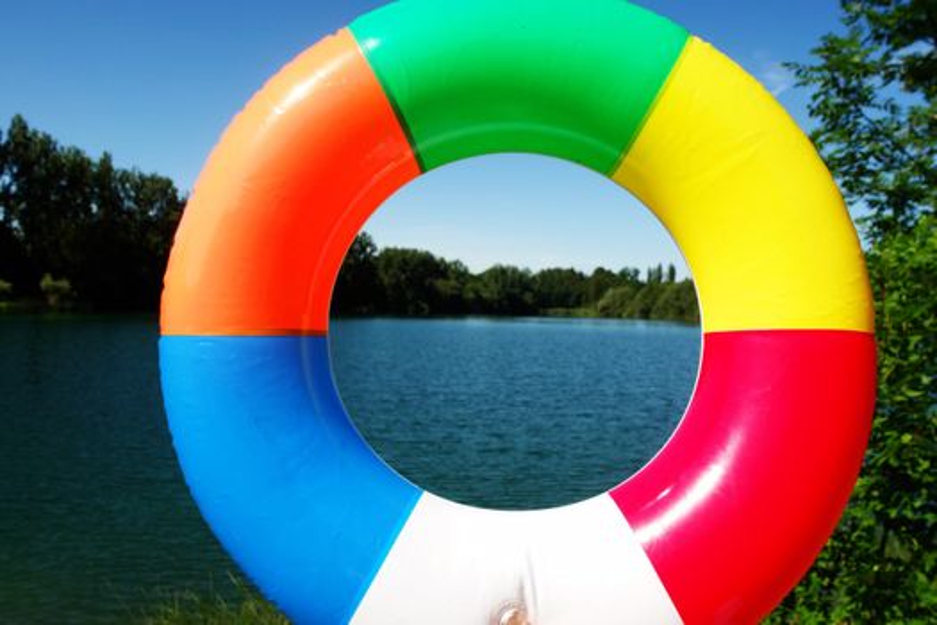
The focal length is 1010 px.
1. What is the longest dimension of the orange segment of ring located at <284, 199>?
~23.1 cm
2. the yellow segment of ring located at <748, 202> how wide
~11.9 cm
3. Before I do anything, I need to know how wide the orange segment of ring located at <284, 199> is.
~11.9 cm
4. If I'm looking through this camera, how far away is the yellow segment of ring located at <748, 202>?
~73.3 cm
